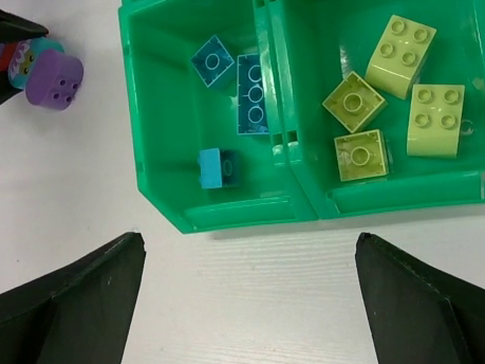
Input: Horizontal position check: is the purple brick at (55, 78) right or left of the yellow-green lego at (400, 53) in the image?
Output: left
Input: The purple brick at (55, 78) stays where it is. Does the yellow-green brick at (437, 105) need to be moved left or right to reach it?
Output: left
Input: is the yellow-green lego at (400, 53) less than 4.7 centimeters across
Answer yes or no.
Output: Yes.
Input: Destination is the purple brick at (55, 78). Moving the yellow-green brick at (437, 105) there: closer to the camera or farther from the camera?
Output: farther
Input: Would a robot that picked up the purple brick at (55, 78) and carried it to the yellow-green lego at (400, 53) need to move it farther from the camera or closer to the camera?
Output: closer
